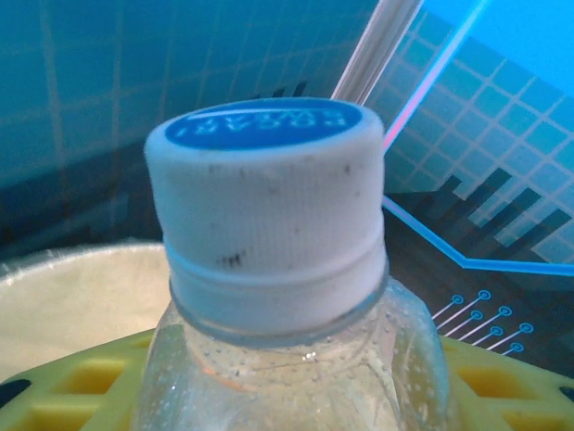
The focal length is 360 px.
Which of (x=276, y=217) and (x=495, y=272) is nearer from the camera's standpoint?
(x=276, y=217)

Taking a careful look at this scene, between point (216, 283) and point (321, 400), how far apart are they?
0.027m

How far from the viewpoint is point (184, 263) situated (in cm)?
6.7

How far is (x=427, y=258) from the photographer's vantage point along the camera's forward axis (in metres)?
0.586

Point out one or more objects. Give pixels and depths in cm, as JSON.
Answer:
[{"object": "bin", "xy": [55, 278], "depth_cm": 18.4}, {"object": "white-capped bottle", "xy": [268, 233], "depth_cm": 6.1}]

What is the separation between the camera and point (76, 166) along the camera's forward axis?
0.234 meters

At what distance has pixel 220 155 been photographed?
58 mm

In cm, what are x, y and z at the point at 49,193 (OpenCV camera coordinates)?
(-15.3, -1.4, 23.1)

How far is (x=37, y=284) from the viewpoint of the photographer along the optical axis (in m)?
0.179

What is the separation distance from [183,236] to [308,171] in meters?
0.025

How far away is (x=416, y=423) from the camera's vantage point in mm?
61

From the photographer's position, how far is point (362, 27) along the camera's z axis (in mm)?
432

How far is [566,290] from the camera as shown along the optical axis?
0.486 metres

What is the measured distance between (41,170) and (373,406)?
230 mm

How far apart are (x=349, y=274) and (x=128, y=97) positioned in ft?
0.704

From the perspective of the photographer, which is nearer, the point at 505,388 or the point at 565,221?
the point at 505,388

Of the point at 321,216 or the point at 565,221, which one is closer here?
the point at 321,216

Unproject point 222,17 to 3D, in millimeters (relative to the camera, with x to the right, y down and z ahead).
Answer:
(-45, -137, 246)
